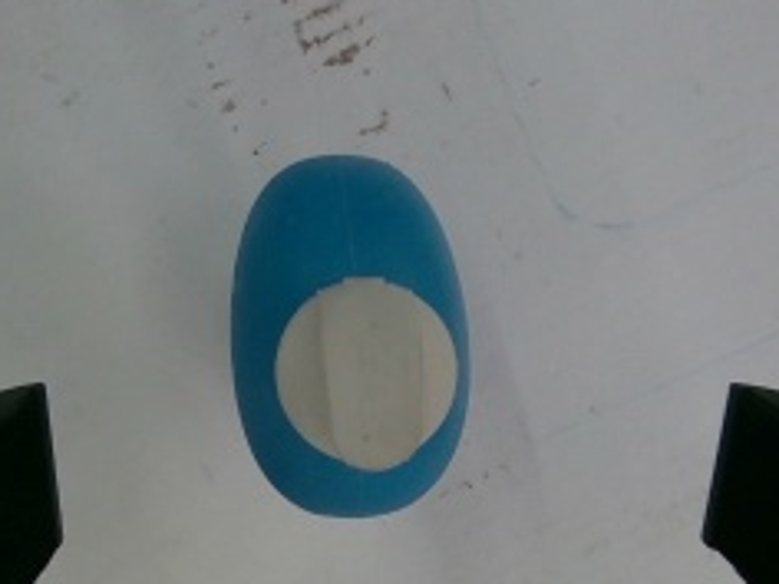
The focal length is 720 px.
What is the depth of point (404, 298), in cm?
13.1
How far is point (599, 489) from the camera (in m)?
0.325
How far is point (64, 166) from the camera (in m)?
0.309
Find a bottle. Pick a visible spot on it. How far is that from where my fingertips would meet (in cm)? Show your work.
Where the fingertips would meet: at (372, 414), depth ≈ 11.2 cm
Bottle: at (351, 334), depth ≈ 12.6 cm
Ahead = object depth − fingertip depth = 12.6 − 11.2 = 1.4 cm
Right of the fingertips ≈ -0.3 cm
Down from the fingertips ≈ -1.3 cm
Straight-line distance = √(ahead² + right² + down²) = √(1.4² + (-0.3)² + (-1.3)²) = 1.9 cm
